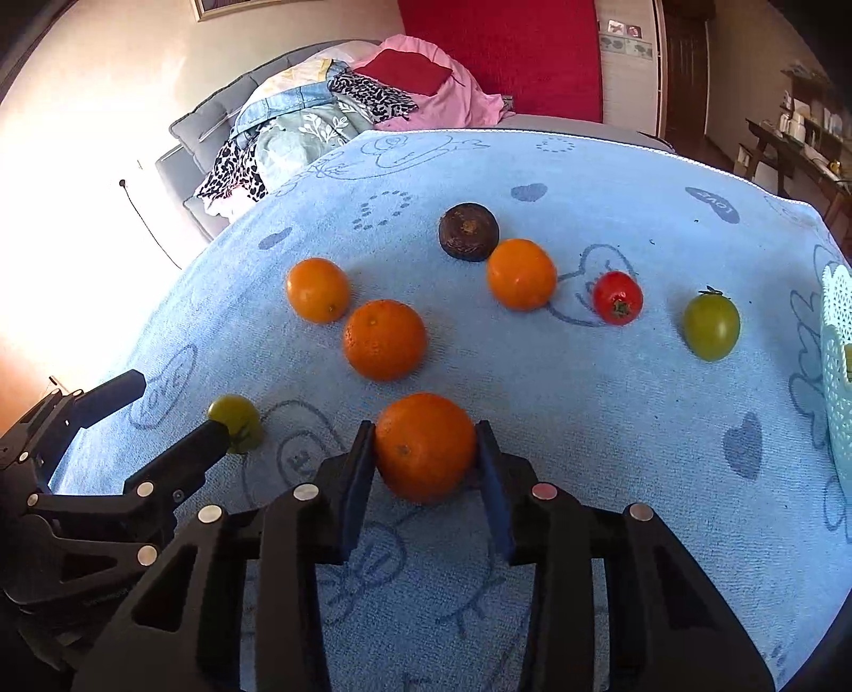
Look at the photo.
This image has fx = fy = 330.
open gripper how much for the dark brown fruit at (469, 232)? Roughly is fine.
4 cm.
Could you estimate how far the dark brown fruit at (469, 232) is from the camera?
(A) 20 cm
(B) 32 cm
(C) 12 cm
A
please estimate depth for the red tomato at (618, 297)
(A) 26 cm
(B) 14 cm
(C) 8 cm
B
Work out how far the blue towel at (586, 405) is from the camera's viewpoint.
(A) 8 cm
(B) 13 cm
B
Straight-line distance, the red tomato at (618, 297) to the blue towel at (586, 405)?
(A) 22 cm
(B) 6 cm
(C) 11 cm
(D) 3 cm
B
